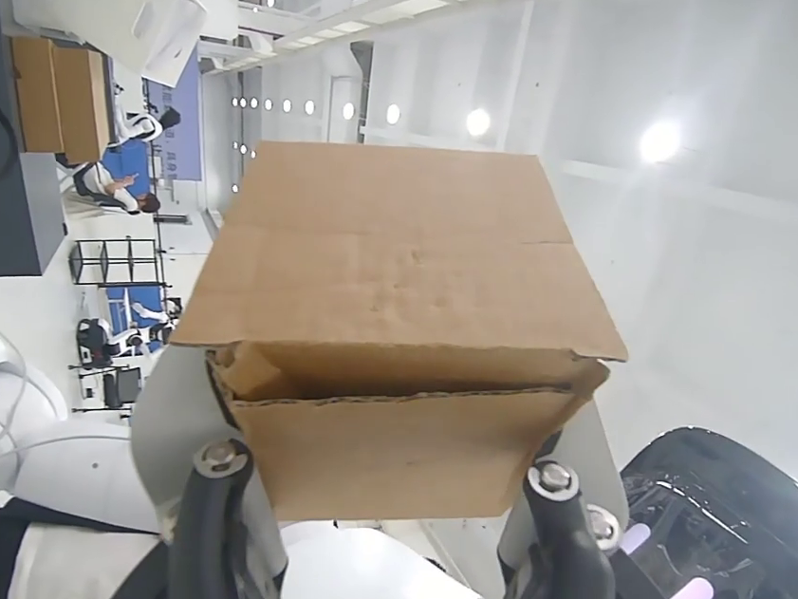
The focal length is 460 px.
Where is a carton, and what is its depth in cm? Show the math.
Pixel: (397, 267)
Edge pixels: (176, 330), (618, 330)
Apparent span = 618 − 176 = 442 px
Real span ≈ 8.1 cm
Distance from the camera = focal length × real span ÷ apparent span = 460 × 8.1 ÷ 442 = 8.4 cm
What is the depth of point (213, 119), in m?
7.030
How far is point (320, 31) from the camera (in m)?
6.793
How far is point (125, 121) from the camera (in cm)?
465.2
